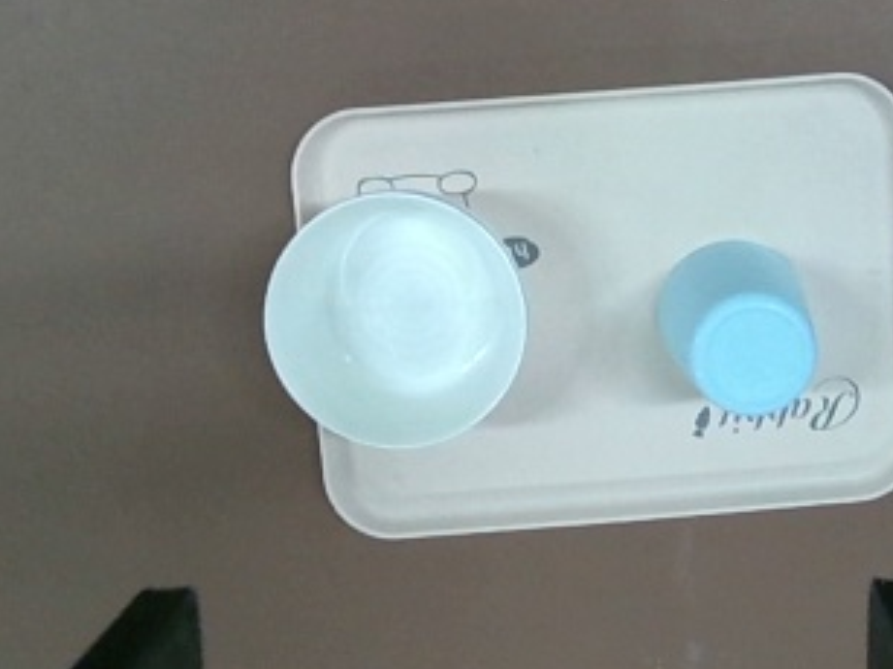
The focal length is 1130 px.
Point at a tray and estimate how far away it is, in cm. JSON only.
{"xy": [597, 187], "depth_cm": 56.3}
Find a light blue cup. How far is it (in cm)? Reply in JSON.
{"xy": [734, 312], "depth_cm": 48.6}
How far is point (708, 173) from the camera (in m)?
0.564
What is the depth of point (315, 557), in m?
0.582
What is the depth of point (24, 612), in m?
0.581
